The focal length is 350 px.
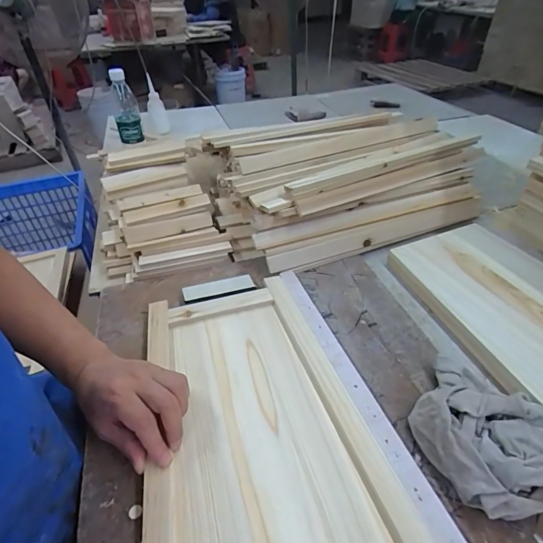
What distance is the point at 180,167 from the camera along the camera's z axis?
0.716 meters

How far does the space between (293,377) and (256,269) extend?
0.230 m

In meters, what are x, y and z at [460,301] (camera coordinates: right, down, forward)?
(0.286, 0.045, 0.529)

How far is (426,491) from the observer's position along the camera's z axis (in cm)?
33.7

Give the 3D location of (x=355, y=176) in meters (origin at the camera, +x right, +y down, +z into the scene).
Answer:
(0.151, -0.172, 0.633)

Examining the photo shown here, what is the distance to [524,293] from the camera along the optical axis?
1.754ft

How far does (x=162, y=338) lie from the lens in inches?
18.95

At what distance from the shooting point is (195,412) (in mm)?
405

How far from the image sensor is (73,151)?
6.534ft

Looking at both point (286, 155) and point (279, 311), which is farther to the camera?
point (286, 155)

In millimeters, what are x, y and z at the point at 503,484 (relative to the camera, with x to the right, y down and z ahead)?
(217, 198, 327)

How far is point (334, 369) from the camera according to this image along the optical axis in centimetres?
43.5

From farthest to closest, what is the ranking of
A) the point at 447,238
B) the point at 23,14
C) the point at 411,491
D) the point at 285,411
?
the point at 23,14 > the point at 447,238 > the point at 285,411 > the point at 411,491

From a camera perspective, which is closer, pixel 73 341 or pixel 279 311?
pixel 73 341

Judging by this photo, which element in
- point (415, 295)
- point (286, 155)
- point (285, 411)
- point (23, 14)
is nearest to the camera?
point (285, 411)

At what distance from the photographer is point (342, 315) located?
1.732 ft

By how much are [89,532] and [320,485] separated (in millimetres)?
222

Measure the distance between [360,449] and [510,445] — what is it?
0.140m

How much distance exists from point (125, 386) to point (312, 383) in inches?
8.36

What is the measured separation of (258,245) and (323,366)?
23.8 cm

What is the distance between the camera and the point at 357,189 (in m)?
0.615

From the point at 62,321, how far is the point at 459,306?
0.541m
